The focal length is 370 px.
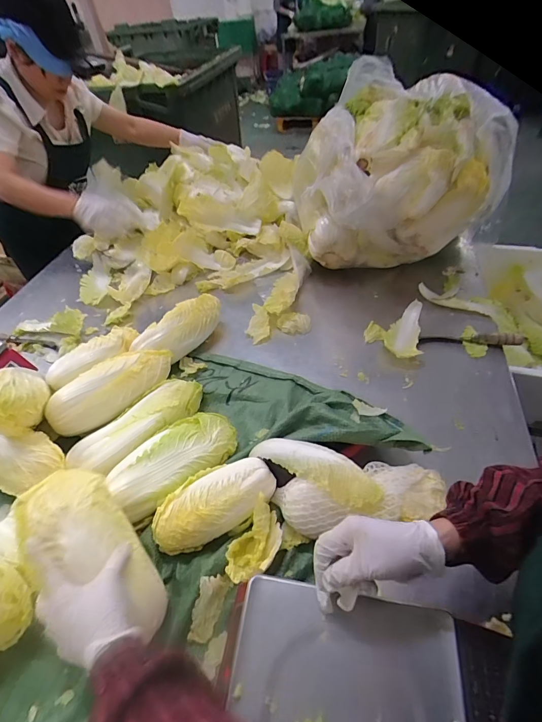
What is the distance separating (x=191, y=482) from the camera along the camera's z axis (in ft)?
1.849

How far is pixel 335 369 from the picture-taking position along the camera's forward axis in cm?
77.4

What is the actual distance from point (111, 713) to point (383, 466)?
41.5 centimetres

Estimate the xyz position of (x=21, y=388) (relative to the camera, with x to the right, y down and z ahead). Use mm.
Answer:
(-396, 44, 581)

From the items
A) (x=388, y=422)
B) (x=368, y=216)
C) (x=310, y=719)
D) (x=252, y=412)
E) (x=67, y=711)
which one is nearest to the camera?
(x=310, y=719)

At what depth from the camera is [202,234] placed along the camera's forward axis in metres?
1.142

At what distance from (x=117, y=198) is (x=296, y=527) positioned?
102.8cm

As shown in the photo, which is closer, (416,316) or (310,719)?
(310,719)

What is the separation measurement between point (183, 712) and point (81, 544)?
21.1 cm

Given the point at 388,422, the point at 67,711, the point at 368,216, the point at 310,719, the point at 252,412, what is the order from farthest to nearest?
the point at 368,216 > the point at 252,412 > the point at 388,422 > the point at 67,711 > the point at 310,719

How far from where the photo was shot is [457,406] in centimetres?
68.7

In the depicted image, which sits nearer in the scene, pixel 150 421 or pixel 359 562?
pixel 359 562

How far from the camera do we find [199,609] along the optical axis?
0.474m

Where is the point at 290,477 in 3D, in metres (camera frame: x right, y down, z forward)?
(0.029, 0.179, 0.562)

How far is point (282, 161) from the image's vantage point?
3.977ft

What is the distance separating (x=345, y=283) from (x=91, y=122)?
117.0 cm

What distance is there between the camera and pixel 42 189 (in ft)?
3.366

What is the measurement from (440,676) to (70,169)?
1.773 meters

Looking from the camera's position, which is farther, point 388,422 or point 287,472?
point 388,422

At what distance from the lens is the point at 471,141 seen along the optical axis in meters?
0.884

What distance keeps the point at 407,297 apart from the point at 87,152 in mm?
1282

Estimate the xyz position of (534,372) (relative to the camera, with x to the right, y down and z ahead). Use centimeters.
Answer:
(59.3, 2.7, 82.2)

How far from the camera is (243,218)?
111.1cm
